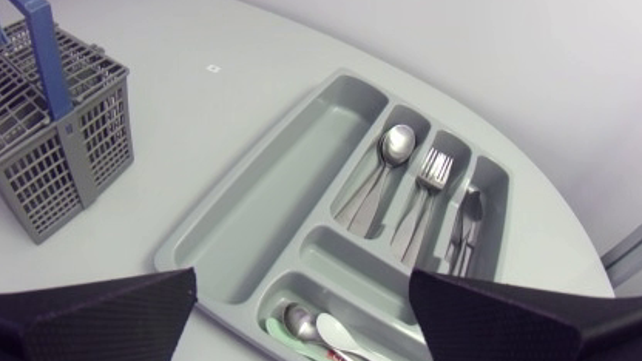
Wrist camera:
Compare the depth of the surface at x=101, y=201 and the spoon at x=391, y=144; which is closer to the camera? the surface at x=101, y=201
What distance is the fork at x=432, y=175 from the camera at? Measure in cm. ~44 cm
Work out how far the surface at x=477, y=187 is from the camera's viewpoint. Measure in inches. ~18 in
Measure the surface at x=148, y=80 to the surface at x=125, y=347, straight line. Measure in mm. ~457 mm
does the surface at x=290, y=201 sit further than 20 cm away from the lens yes
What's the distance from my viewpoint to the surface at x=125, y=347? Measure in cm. ~6 cm
